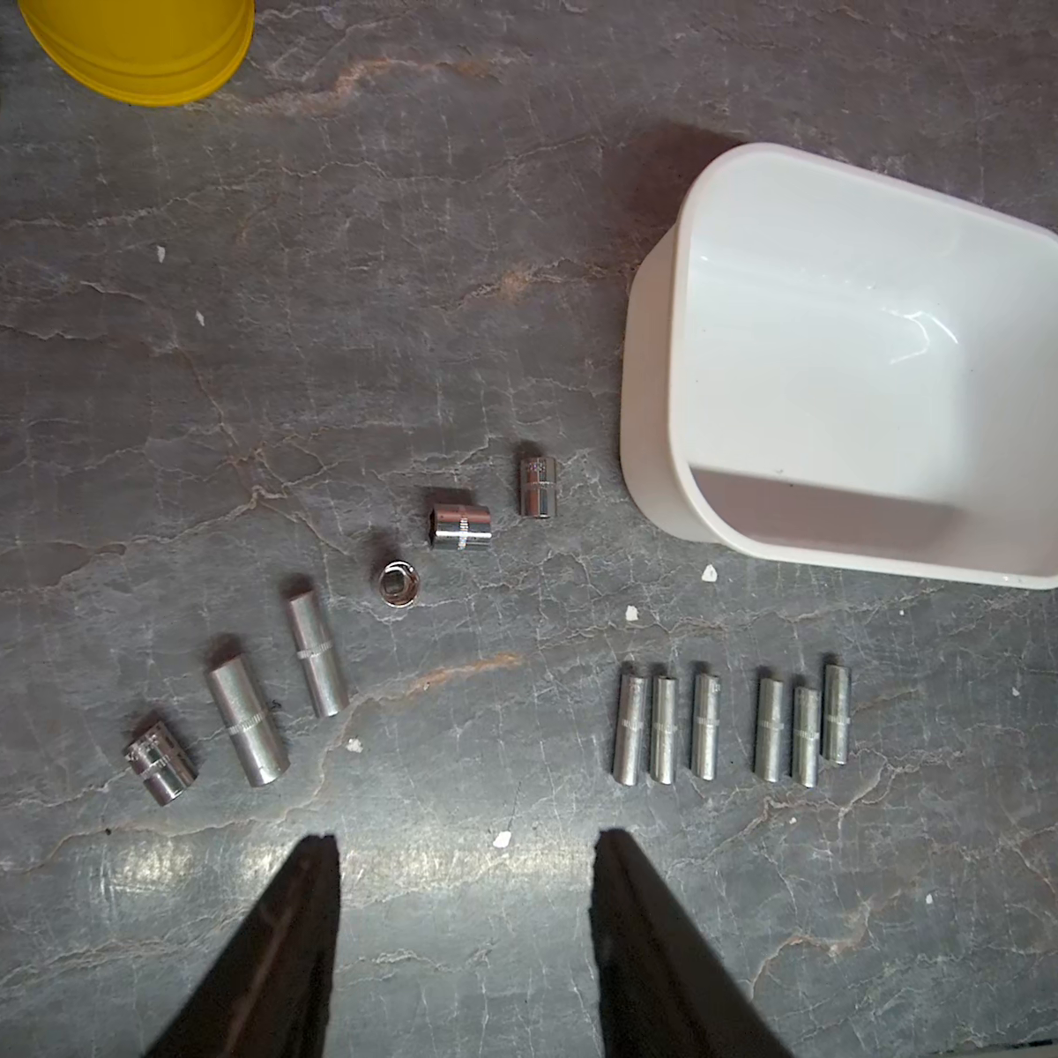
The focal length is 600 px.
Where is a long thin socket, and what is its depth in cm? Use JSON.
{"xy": [255, 736], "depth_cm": 23.5}
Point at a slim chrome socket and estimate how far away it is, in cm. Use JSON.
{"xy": [708, 689], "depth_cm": 29.9}
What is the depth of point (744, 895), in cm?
30.1
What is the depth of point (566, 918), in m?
0.277
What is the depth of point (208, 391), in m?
0.252
